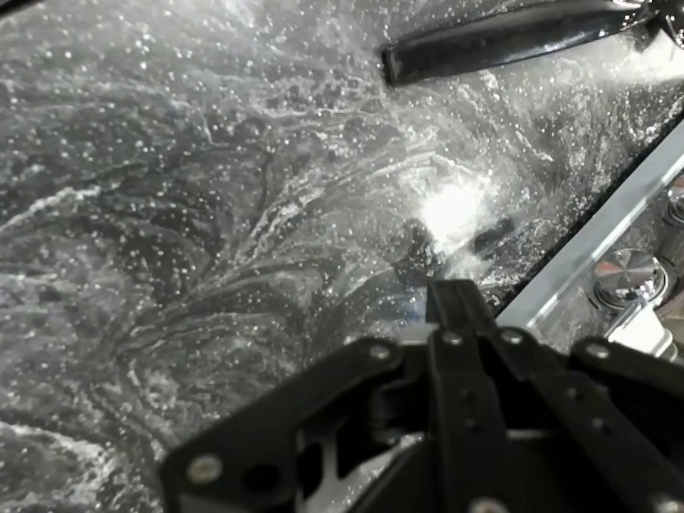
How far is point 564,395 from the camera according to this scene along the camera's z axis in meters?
0.096

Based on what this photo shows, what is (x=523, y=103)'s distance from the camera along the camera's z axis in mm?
256

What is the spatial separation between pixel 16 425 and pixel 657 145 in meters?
0.351

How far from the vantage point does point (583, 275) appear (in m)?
0.264

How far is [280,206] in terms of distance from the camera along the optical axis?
218mm

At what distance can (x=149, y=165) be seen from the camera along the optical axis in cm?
19.3

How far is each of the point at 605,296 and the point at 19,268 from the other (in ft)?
0.801

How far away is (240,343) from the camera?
0.226 meters

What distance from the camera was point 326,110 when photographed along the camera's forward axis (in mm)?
215

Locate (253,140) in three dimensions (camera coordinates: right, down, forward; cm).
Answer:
(-3.5, -4.6, 20.6)

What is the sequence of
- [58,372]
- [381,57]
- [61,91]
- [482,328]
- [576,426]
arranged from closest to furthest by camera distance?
[576,426] < [482,328] < [61,91] < [58,372] < [381,57]

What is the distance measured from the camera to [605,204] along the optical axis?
11.23 inches

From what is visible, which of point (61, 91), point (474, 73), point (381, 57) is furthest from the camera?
point (474, 73)

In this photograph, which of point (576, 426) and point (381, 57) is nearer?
point (576, 426)

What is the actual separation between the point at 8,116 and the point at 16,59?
0.060 ft

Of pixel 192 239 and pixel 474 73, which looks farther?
pixel 474 73

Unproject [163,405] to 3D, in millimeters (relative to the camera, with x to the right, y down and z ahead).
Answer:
(-74, 62, 218)

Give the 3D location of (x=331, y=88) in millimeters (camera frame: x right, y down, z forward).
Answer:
(-4, -69, 214)

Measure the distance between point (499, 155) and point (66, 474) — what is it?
0.236 metres

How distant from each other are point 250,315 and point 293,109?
8.8 cm

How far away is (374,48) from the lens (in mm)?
217

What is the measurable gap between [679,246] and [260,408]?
23.2 cm

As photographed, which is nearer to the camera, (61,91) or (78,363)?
(61,91)
